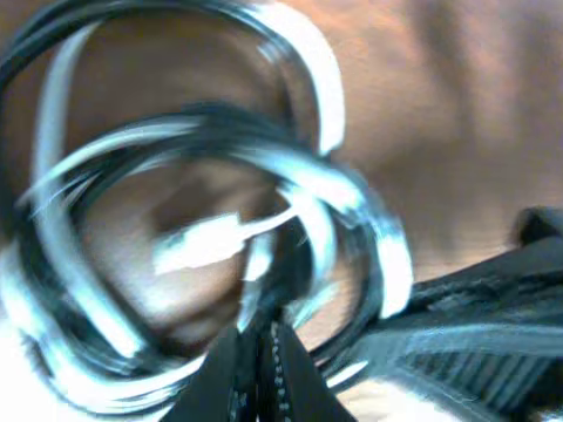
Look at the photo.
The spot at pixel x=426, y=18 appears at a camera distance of 19.0 cm.
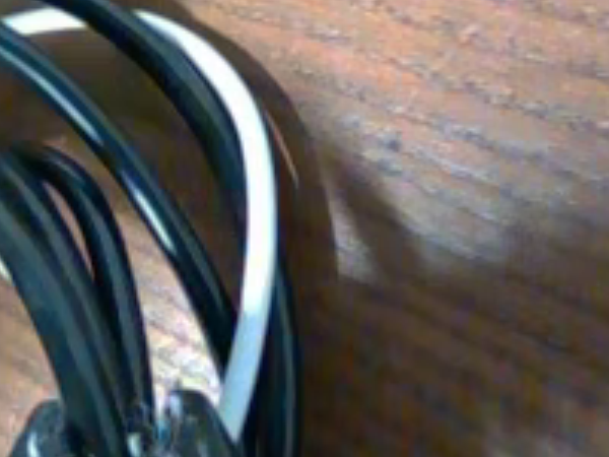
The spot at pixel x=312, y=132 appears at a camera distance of 11.3 cm.
